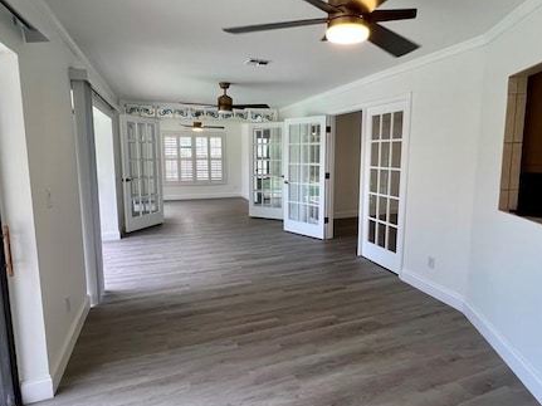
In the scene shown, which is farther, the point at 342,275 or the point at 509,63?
the point at 342,275

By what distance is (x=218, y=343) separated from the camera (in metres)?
2.57

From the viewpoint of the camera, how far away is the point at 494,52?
2401 mm

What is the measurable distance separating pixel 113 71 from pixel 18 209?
9.32 feet

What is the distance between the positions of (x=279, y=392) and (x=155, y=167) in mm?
5401

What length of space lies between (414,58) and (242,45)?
68.1 inches

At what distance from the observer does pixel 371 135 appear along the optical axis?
13.8 ft

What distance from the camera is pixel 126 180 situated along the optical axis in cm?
577

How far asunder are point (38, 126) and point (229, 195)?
8338 mm

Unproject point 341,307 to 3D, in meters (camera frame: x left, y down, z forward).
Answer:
(-0.67, 0.97, 3.10)

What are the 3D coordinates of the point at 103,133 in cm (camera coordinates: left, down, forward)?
(268, -113, 558)

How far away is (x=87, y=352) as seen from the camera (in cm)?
252

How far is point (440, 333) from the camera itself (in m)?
2.61

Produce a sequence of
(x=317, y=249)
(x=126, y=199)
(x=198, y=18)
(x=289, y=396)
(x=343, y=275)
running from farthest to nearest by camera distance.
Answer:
(x=126, y=199) > (x=317, y=249) > (x=343, y=275) > (x=198, y=18) > (x=289, y=396)

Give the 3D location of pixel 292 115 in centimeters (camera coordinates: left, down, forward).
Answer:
(-46, -180, 673)

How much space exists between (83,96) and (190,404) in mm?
2623

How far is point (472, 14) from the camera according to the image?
216 cm

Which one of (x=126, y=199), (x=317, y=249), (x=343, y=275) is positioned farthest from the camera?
(x=126, y=199)

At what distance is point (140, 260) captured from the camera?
14.7 feet

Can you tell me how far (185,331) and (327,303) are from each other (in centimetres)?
130

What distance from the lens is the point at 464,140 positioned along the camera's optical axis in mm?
2833

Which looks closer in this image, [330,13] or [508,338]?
[330,13]
